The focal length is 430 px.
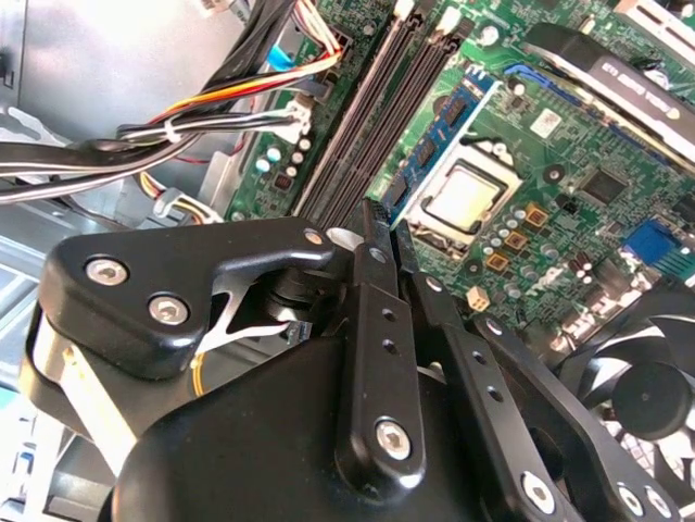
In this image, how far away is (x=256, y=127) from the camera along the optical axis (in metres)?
0.195

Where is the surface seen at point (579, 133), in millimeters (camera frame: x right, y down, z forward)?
(125, -67, 229)

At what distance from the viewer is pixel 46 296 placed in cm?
7.2

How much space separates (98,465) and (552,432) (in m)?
0.232

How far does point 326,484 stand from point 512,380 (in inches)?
2.55

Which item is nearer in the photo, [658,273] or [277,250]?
[277,250]

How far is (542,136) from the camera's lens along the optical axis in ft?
0.760

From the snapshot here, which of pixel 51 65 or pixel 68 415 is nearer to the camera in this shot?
pixel 68 415

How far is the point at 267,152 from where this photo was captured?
240 millimetres

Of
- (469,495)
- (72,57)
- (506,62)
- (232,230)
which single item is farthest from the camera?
(72,57)

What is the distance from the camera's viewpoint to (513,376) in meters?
0.109

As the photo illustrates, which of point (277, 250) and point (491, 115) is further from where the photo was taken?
point (491, 115)

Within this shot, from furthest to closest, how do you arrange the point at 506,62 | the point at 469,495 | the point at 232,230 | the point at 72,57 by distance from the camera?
1. the point at 72,57
2. the point at 506,62
3. the point at 232,230
4. the point at 469,495

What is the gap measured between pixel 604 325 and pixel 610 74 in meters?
0.144

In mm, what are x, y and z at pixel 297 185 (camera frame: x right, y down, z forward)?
(-29, -43, 256)

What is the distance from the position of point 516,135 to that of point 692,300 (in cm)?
11.6

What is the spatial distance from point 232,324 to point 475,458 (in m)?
0.062

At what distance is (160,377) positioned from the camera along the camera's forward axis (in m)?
0.073

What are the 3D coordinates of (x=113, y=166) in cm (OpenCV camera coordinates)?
(-10.0, -3.9, 18.3)

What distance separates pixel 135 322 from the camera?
6.8cm

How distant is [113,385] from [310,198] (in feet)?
0.632

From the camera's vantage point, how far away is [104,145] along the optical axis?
18.2 cm

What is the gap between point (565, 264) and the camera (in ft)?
0.901
